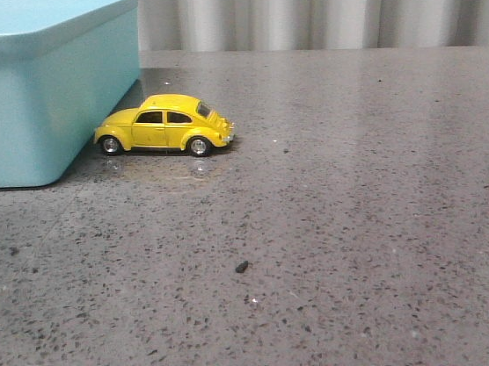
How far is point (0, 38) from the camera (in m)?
0.240
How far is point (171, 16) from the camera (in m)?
0.774
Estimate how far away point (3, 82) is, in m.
0.253
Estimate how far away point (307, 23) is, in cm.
79.0
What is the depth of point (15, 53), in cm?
24.5
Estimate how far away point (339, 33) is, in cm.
73.2
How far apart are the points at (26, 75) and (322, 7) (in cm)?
60.9
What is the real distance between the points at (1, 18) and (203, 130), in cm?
37.0
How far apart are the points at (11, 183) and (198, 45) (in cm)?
50.0
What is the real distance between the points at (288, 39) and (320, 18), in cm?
9.7
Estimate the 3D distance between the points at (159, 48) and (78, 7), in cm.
22.3
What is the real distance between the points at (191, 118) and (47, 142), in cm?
10.0
